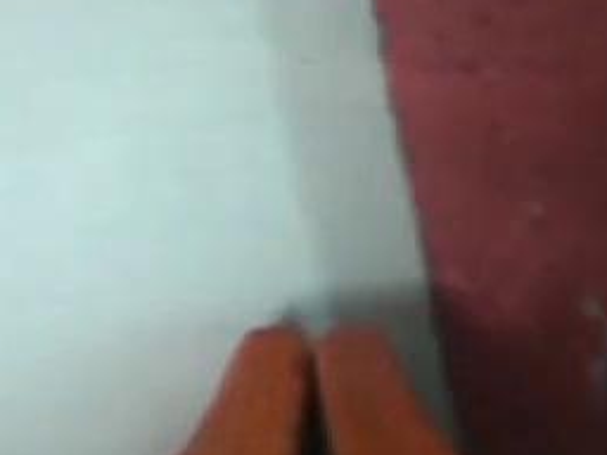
Prompt: Estimate depth: the spot at (58, 304). No need to be exact. Write numbers in words.
Response: One hundred twenty-two millimetres

Prompt: Estimate depth: the spot at (574, 86). No need to be exact. Write numbers in words.
Response: Ninety-nine millimetres

Prompt: Estimate depth: the spot at (556, 283). No need to be exact. Write numbers in words.
Response: One hundred nine millimetres

Prompt: Estimate depth: the spot at (3, 157). No need to be exact. Write numbers in words.
Response: One hundred twenty millimetres

Prompt: Estimate depth: the spot at (5, 415). No need to be exact. Write numbers in words.
Response: One hundred twenty millimetres

Prompt: Estimate depth: the spot at (582, 145). No need to be exact. Write numbers in words.
Response: One hundred millimetres

Prompt: How far off is the spot at (295, 392) from whoever took this picture? No need to be exact. Write numbers in words.
Response: One hundred two millimetres

Prompt: How far do you reckon the spot at (58, 304) is from the spot at (3, 157)? No need to be exact. Write numbers in words.
Response: Sixteen millimetres

